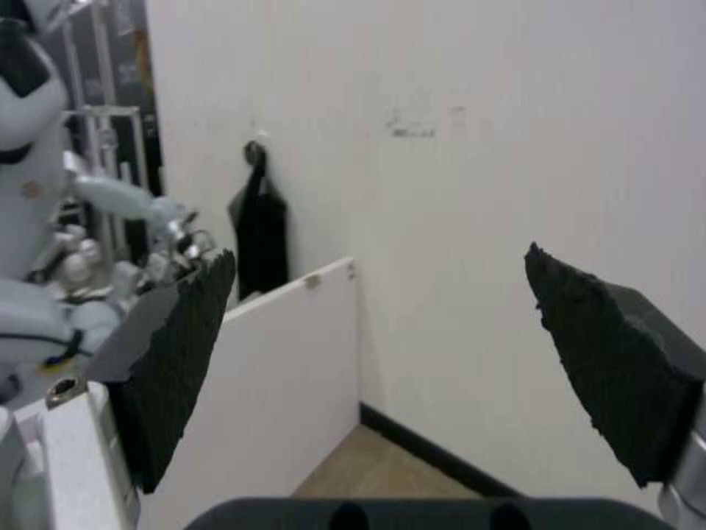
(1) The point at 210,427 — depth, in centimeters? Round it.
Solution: It's roughly 66 cm from the lens.
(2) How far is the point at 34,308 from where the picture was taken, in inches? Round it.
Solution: 23 in or so.
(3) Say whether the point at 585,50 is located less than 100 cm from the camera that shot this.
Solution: Yes.
